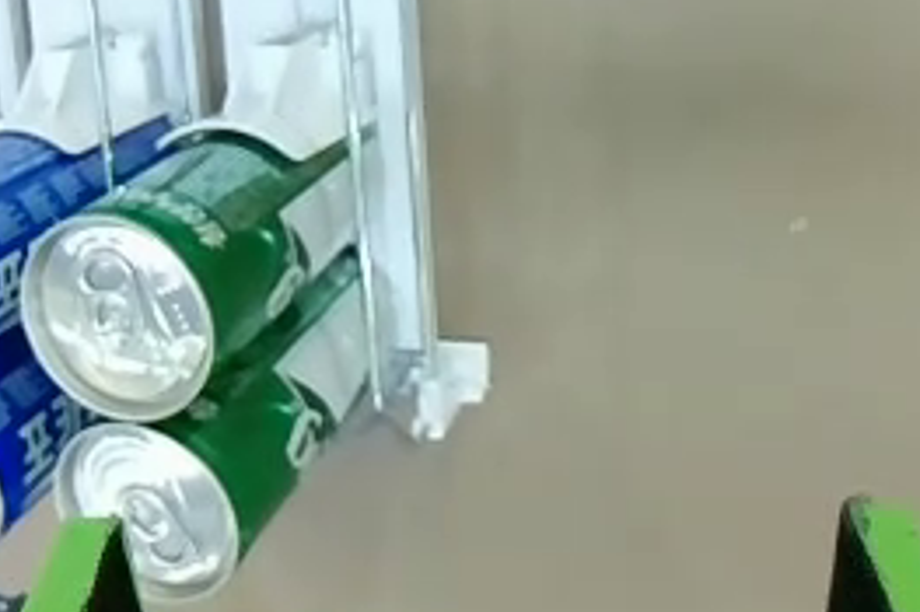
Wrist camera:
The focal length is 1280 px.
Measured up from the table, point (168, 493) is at 14 cm.
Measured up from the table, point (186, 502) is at 14 cm.
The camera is 38 cm above the table.
